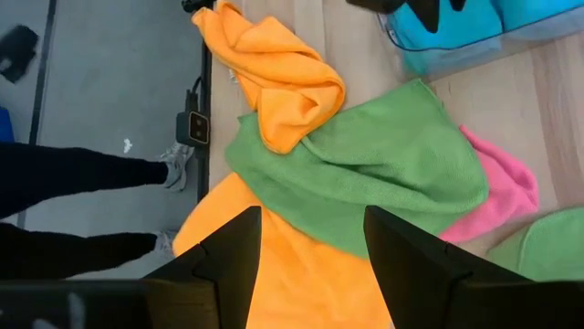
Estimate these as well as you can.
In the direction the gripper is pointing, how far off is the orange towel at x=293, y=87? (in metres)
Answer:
0.350 metres
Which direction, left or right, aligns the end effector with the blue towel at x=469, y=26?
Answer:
right
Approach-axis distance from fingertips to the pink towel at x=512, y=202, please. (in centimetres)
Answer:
17.7 centimetres
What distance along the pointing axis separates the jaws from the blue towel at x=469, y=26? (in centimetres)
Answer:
27.6 centimetres
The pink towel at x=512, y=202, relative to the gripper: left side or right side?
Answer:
right
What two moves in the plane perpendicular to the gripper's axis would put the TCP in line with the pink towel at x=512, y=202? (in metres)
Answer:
right by 0.222 metres / down by 0.087 metres
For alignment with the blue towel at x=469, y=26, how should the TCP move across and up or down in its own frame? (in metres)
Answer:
right by 0.197 metres / up by 0.089 metres
